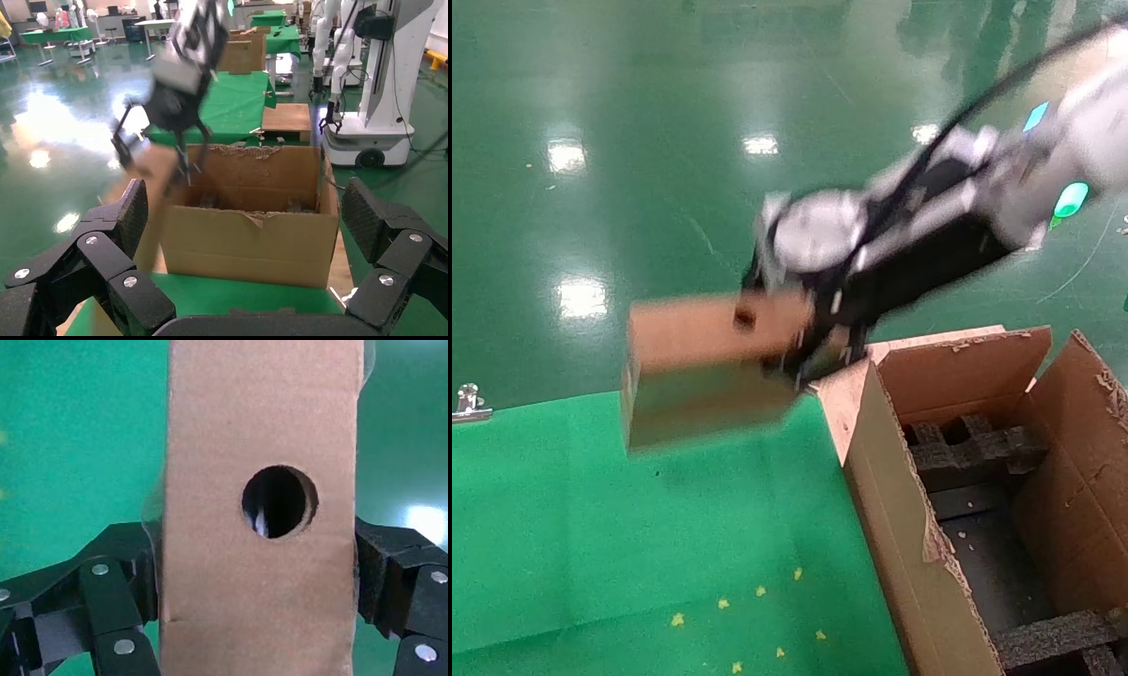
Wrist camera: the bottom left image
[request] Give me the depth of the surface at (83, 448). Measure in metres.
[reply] 0.555 metres
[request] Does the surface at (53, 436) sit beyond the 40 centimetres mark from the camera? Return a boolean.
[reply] true
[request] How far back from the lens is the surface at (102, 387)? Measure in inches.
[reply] 22.4 inches
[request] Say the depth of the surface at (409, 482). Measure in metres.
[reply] 0.694 metres
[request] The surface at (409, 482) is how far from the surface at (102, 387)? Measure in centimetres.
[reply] 42.6 centimetres
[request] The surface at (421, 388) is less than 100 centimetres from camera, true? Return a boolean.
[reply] true
